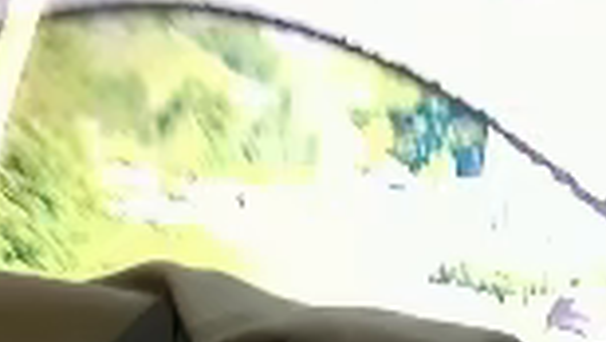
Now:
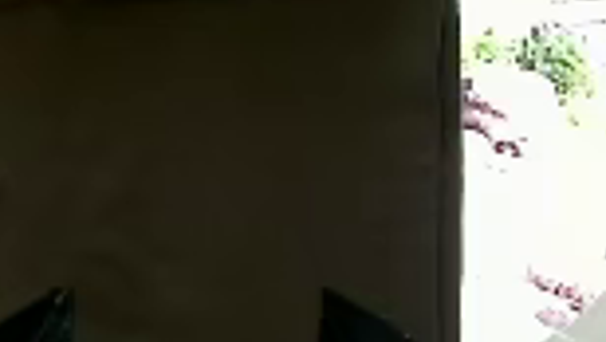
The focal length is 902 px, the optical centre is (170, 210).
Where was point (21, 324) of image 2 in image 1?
on the gripper
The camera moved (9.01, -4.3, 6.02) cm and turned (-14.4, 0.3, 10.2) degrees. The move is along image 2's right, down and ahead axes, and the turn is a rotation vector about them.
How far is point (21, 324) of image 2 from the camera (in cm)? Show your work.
Match in image 1: it moves with the camera, so can't triangulate
Depth by eye ≈ 14.6 cm
